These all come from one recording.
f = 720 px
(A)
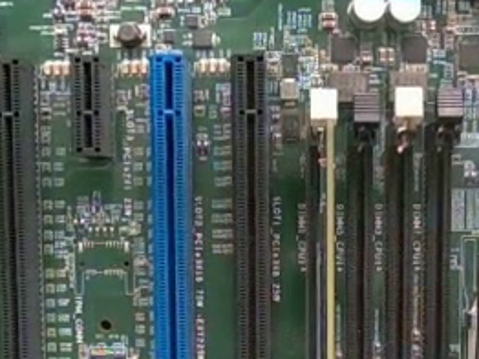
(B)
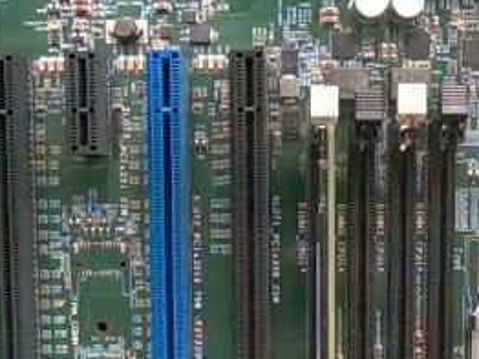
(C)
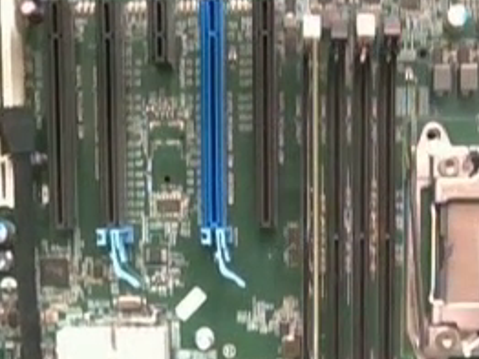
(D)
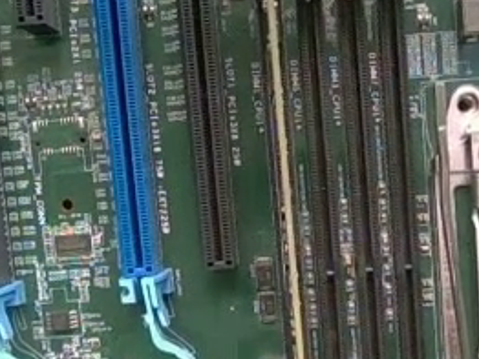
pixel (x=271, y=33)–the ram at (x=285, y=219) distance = 4.4 centimetres.
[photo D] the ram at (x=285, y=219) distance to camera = 17.7 centimetres.
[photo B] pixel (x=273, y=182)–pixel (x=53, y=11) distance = 7.1 centimetres.
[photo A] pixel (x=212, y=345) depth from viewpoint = 19.1 centimetres.
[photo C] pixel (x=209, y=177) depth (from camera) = 28.7 centimetres.
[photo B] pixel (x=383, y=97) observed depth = 18.7 centimetres.
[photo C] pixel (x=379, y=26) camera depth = 29.2 centimetres.
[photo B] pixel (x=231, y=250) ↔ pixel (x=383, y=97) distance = 5.6 centimetres.
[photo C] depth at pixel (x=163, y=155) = 29.8 centimetres.
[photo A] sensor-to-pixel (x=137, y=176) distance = 19.5 centimetres.
